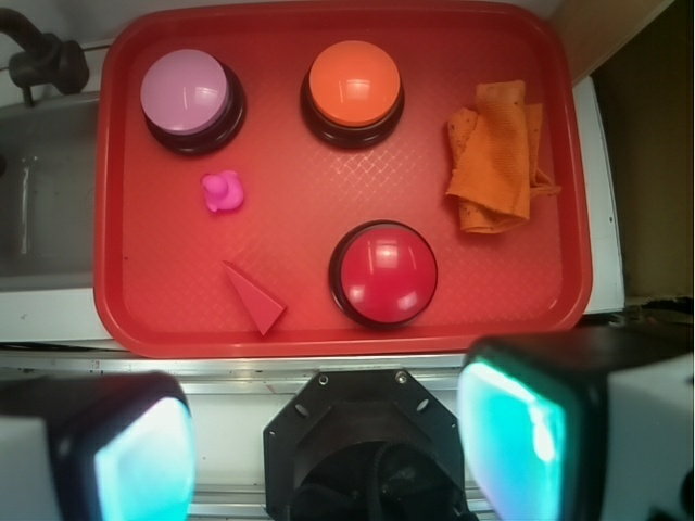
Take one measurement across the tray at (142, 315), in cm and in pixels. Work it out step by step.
Actual size: about 40.3 cm
Edges: (96, 184), (581, 170)
Size in pixels = sqrt((581 - 96)^2 + (184 - 170)^2) = 485 px
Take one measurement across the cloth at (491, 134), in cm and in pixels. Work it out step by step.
Actual size: about 11.8 cm
Edges: (483, 83), (507, 230)
Size in pixels = sqrt((507 - 483)^2 + (230 - 83)^2) = 149 px
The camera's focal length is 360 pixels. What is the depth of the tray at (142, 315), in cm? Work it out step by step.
Depth = focal length * actual size / size in pixels = 360 * 40.3 / 485 = 29.9 cm
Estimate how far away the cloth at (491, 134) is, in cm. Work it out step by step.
Depth = focal length * actual size / size in pixels = 360 * 11.8 / 149 = 28.5 cm
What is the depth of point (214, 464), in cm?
28.2
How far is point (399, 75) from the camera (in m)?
0.275
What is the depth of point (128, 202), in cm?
29.5
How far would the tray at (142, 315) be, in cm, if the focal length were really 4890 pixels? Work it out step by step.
Depth = focal length * actual size / size in pixels = 4890 * 40.3 / 485 = 406.3 cm
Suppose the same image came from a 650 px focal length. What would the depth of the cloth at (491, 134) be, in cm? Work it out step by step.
Depth = focal length * actual size / size in pixels = 650 * 11.8 / 149 = 51.5 cm
